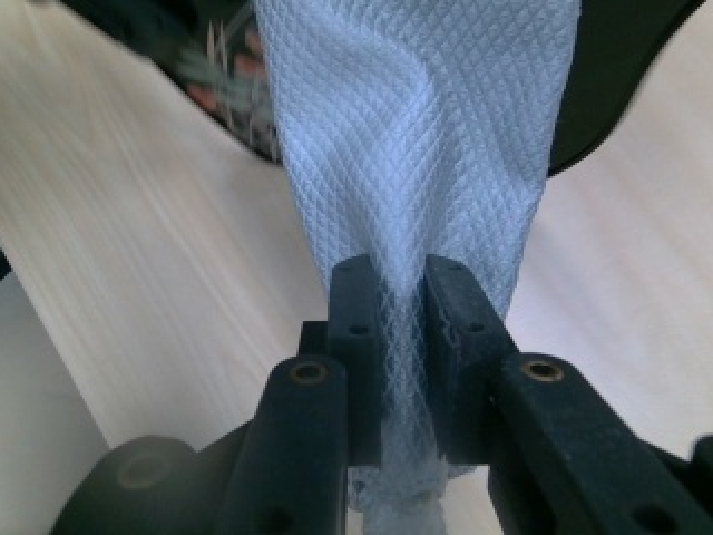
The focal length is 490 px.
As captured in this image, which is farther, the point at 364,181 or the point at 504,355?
the point at 364,181

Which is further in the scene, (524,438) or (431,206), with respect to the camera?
(431,206)

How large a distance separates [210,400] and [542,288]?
174mm

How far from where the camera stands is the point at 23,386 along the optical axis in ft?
1.03

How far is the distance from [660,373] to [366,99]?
21.3 centimetres

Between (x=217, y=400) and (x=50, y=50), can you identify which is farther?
(x=50, y=50)

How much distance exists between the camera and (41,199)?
263 mm

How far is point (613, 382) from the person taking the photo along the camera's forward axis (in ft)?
0.76

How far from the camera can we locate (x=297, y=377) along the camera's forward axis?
68mm

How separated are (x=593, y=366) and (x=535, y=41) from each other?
0.18 meters

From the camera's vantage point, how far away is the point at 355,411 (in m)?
0.08

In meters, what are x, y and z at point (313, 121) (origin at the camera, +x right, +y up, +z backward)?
(-0.009, 0.031, -0.104)

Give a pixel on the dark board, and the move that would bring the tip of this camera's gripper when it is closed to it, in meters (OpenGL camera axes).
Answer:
[618,76], offset (0.076, 0.068, -0.043)

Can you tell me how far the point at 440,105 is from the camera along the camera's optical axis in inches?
3.87

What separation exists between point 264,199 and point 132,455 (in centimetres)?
20.9

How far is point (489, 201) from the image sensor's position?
111 millimetres

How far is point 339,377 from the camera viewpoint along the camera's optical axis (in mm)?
68

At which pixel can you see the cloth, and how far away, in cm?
(417, 123), 9.7 cm

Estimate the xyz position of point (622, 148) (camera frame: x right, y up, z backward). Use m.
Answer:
(0.139, 0.062, -0.252)
